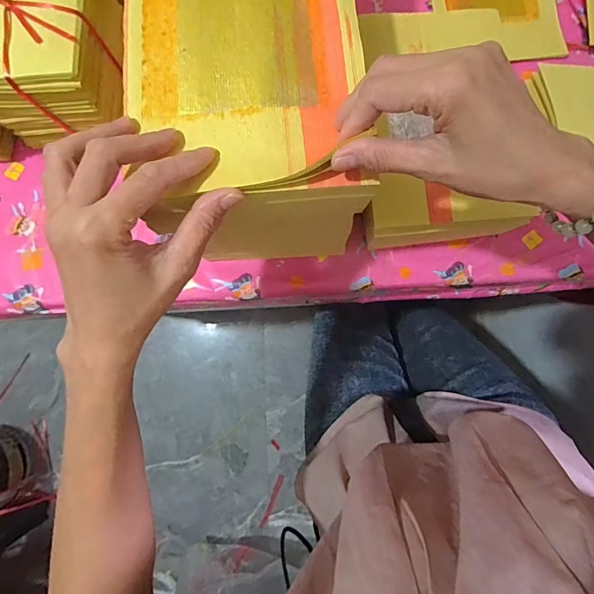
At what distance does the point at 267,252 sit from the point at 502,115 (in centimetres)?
32.1

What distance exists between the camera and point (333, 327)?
0.695 m

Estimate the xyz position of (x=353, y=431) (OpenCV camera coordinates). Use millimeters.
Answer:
(74, 166, 569)

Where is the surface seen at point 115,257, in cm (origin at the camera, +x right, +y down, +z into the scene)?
(-9.6, -2.3, 22.8)

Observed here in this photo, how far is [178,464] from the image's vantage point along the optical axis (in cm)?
123.5

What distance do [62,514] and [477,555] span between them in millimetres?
256

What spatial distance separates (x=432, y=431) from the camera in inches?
19.84

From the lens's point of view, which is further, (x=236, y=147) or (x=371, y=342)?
(x=371, y=342)

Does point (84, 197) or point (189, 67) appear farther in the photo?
point (189, 67)

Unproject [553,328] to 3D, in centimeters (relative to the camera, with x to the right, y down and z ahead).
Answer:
(50.4, 5.6, 82.0)

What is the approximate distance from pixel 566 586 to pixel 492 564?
0.110 ft

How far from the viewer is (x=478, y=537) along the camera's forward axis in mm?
258

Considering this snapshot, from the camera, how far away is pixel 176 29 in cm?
26.9

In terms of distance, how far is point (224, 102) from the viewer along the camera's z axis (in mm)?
263

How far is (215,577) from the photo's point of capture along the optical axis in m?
1.061

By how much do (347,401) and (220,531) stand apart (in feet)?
2.567

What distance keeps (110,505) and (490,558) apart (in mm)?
227

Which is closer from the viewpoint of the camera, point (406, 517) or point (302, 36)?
point (302, 36)

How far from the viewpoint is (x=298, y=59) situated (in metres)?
0.266

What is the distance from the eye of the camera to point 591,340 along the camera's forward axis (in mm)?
743

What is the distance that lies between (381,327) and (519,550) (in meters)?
0.474

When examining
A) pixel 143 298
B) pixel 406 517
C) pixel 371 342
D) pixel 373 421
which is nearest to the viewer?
pixel 143 298

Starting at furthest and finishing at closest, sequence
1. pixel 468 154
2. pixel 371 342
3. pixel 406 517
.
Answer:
1. pixel 371 342
2. pixel 406 517
3. pixel 468 154
